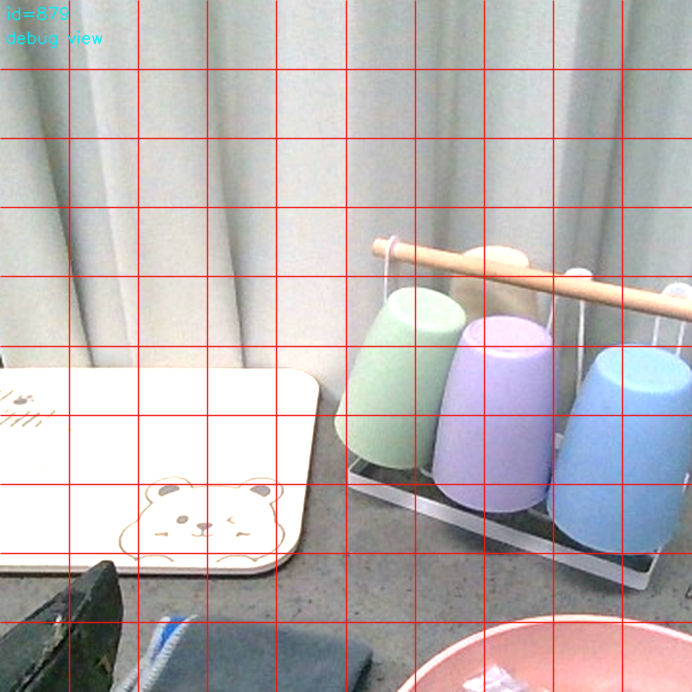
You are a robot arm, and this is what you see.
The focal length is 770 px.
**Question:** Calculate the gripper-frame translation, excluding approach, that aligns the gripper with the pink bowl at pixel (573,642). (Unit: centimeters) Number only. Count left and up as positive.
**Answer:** [-8.8, -19.4]

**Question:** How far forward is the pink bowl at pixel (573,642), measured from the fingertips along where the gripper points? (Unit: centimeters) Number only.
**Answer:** 17.1

